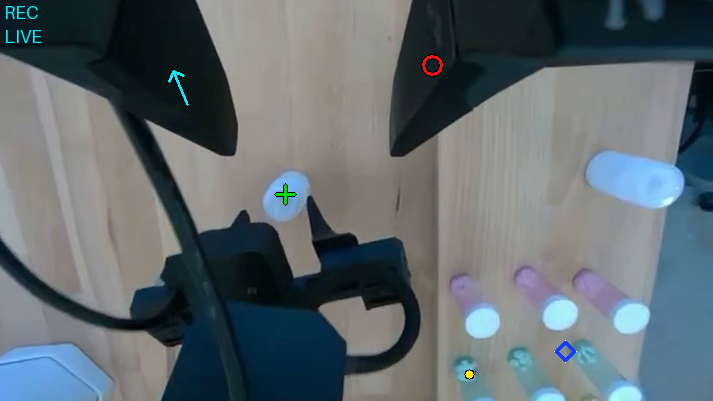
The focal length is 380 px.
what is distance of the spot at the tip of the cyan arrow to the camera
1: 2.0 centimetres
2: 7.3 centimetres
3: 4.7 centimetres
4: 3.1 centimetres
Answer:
2
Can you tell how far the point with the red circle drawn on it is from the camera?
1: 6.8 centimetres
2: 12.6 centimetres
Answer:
1
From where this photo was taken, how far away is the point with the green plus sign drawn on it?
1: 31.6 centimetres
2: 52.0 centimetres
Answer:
1
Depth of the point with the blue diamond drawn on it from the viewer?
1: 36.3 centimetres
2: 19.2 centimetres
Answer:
1
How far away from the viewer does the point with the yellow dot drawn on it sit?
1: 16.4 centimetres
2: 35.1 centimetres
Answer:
2
